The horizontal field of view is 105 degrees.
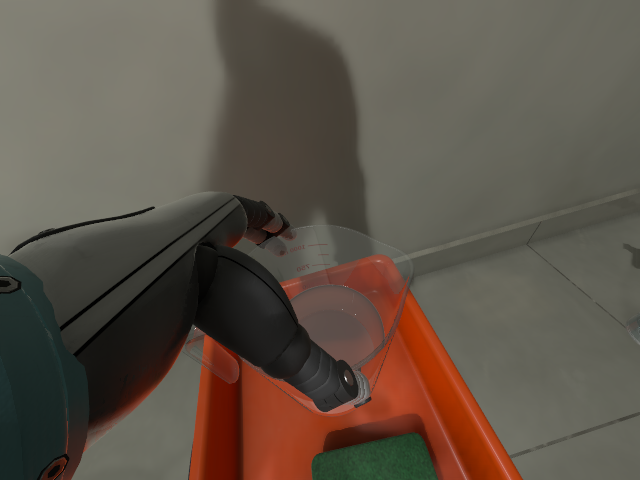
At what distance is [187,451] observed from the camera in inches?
18.21

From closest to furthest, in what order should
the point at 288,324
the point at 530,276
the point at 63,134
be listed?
the point at 288,324 → the point at 63,134 → the point at 530,276

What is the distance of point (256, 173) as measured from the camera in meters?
0.364

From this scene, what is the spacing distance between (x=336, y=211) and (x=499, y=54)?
310 mm

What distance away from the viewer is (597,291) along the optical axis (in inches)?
21.40

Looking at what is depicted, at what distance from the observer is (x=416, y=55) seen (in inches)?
12.07

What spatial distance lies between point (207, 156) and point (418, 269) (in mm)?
527

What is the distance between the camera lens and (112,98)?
0.882 feet

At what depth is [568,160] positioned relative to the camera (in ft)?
1.618

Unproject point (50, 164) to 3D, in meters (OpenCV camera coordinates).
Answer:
(-0.326, -0.091, 0.298)

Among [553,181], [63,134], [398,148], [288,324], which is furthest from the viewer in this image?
[553,181]

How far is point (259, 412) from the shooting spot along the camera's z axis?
260mm

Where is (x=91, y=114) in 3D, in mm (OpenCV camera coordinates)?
(-254, -140, 274)

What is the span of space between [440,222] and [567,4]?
34.5cm

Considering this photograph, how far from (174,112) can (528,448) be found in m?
0.706

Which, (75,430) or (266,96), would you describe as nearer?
(75,430)

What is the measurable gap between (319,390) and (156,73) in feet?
1.107

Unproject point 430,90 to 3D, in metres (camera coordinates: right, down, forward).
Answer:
(0.152, -0.206, 0.339)

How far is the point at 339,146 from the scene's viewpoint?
36.5 centimetres

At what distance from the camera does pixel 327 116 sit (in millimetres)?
332

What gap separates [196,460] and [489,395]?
489 mm

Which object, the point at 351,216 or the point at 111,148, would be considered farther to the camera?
the point at 351,216

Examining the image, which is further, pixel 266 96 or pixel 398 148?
pixel 398 148
